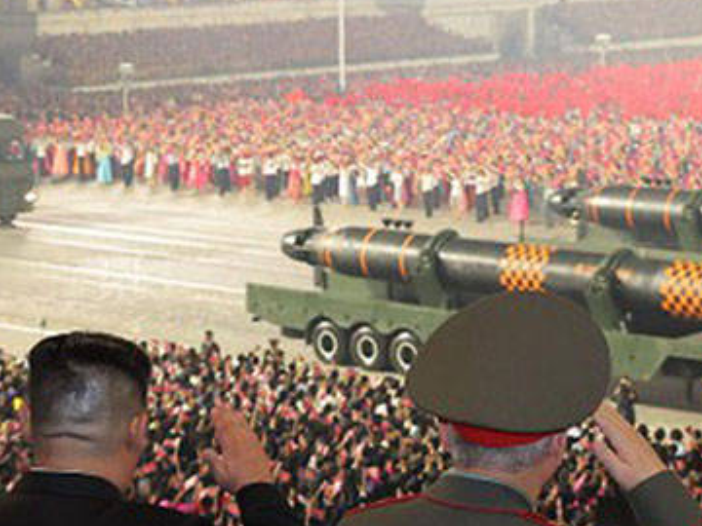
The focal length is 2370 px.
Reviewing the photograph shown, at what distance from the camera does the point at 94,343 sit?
510cm

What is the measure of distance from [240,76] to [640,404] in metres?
32.9

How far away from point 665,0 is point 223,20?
53.9ft

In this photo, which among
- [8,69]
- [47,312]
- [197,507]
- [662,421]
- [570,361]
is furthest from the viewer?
[8,69]

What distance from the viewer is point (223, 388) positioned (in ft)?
67.9

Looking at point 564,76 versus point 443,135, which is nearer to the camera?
point 443,135

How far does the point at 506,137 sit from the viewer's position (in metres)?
44.2

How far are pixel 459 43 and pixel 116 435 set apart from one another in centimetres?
6257

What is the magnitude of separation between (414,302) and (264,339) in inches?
113

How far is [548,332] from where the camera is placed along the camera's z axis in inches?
181

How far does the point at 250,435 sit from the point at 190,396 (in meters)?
14.8

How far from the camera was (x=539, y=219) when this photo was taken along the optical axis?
38.5m

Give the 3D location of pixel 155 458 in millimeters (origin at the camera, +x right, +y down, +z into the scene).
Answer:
(-1349, 1350, 16319)

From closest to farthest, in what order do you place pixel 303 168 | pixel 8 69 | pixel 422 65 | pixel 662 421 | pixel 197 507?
pixel 197 507
pixel 662 421
pixel 303 168
pixel 8 69
pixel 422 65

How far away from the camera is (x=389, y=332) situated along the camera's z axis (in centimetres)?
2774

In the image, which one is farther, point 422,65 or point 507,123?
point 422,65

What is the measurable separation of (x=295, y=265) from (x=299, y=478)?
19131mm

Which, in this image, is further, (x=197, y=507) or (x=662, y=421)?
(x=662, y=421)

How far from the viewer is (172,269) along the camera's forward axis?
115ft

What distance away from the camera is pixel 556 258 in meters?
26.3

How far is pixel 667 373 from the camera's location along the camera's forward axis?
25.3 metres

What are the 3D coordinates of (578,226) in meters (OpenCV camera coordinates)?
(3.13, -0.50, 32.50)

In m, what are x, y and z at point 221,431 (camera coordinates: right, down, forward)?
(-0.29, 0.38, 5.36)
